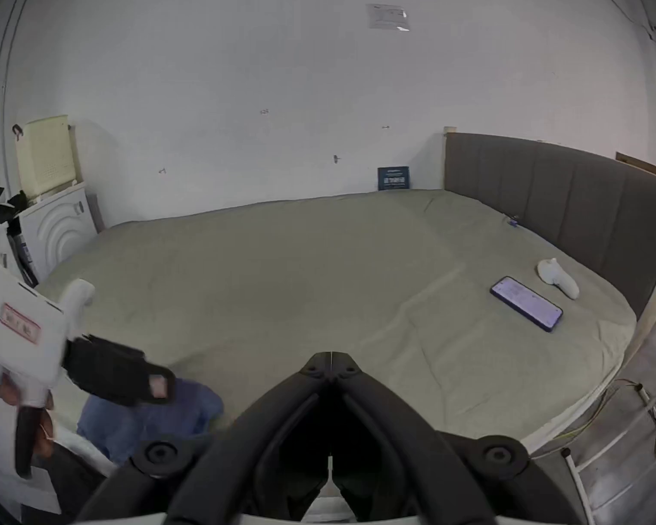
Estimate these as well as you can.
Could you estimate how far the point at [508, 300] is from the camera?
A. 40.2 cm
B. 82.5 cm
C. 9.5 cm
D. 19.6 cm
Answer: A
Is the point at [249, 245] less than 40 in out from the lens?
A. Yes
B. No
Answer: A
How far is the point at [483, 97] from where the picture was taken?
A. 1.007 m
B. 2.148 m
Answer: A
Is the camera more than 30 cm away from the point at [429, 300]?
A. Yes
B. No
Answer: A
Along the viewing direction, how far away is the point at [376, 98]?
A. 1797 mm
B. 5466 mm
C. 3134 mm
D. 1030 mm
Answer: D
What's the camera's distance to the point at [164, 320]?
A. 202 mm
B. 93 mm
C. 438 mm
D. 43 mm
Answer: C
